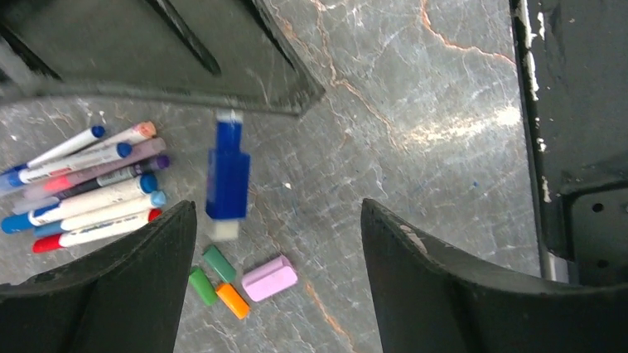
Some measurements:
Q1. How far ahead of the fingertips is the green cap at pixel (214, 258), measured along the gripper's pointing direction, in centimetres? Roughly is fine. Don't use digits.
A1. Four centimetres.

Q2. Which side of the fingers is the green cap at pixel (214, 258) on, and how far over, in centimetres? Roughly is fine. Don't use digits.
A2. Five centimetres left.

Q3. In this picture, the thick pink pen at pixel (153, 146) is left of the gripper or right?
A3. Left.

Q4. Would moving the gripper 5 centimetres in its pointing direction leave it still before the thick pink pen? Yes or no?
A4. Yes.

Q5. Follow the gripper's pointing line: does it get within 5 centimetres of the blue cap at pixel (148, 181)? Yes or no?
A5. No.

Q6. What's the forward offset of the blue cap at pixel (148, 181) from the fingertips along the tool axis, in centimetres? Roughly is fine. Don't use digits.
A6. Eight centimetres.

